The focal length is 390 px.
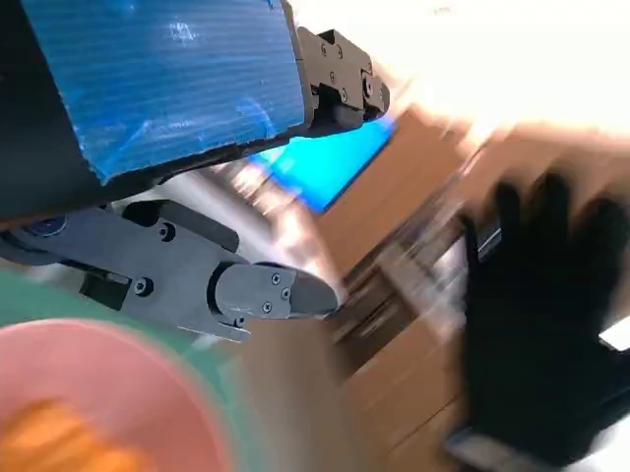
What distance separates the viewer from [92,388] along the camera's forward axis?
29.7cm

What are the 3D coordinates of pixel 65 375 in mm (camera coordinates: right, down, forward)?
(-182, 100, 280)

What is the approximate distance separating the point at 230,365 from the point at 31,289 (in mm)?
276

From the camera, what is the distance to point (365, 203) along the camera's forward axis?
131.82 inches

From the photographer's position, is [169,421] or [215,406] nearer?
[169,421]

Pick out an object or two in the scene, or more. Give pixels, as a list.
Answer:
- orange bread [59,443]

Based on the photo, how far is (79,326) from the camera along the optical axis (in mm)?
277

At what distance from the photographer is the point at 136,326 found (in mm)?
473

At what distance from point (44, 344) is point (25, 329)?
0.023 metres

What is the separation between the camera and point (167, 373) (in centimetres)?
31.6

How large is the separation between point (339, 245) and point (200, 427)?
10.239 feet

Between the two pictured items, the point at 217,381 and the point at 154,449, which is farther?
the point at 217,381

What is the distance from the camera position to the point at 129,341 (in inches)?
12.11

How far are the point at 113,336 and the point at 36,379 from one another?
0.177 ft

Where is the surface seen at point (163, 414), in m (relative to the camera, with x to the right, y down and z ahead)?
(-0.121, 0.142, 0.309)

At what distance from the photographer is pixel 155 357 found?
315 mm

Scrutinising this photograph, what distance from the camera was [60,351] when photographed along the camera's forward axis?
0.271 m
